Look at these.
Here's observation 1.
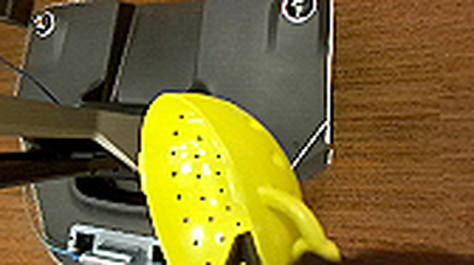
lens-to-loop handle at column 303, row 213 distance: 12 centimetres
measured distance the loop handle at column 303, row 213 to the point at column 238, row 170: 4 centimetres
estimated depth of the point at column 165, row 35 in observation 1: 53 centimetres
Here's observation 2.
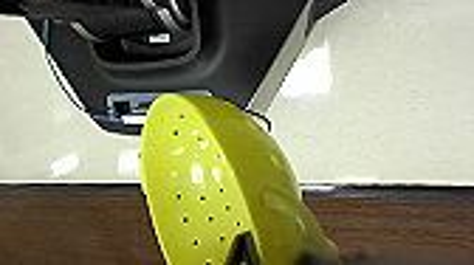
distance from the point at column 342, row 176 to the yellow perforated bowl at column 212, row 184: 63 centimetres
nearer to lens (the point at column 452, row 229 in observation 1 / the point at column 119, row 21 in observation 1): the point at column 119, row 21 in observation 1
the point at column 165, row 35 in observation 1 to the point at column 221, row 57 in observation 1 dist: 17 centimetres
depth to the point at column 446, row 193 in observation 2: 68 centimetres
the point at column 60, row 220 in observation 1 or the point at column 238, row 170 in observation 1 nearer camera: the point at column 238, row 170 in observation 1
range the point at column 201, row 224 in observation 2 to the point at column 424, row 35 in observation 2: 67 centimetres
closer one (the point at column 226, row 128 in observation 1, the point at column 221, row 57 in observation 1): the point at column 226, row 128 in observation 1
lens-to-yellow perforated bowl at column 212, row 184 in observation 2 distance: 21 centimetres
